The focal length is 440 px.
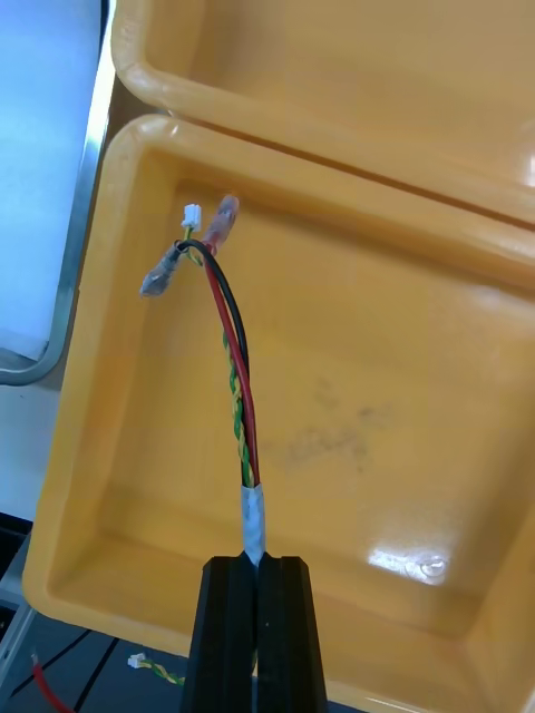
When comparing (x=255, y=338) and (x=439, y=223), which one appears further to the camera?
(x=255, y=338)

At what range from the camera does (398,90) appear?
10.00 inches

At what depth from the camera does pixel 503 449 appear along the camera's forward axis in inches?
11.91

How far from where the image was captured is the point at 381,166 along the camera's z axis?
0.679 feet

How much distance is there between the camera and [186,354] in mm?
298

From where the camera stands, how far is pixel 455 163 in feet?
0.86

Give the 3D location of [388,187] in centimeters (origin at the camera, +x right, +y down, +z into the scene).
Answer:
(6.2, -8.0, 20.7)

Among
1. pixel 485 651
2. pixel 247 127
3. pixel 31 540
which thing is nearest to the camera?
pixel 247 127

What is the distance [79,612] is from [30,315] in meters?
0.19

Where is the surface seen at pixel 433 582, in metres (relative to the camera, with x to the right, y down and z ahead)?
(0.133, 0.171, 0.330)

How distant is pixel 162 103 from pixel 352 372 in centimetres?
19.1

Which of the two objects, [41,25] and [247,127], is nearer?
[247,127]

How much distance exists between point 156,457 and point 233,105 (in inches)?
9.03

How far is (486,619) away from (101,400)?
0.32 meters

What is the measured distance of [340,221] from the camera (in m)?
0.25

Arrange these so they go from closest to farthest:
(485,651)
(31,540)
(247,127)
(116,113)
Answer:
(247,127) < (116,113) < (31,540) < (485,651)

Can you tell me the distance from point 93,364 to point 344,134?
0.17 m

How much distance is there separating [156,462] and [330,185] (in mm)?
220

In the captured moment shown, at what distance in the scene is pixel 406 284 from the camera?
0.28 meters

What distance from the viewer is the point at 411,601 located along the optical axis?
335 mm

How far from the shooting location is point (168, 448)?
31.5 centimetres

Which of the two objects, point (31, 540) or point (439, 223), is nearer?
point (439, 223)

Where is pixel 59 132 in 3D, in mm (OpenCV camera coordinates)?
(-120, -136, 264)
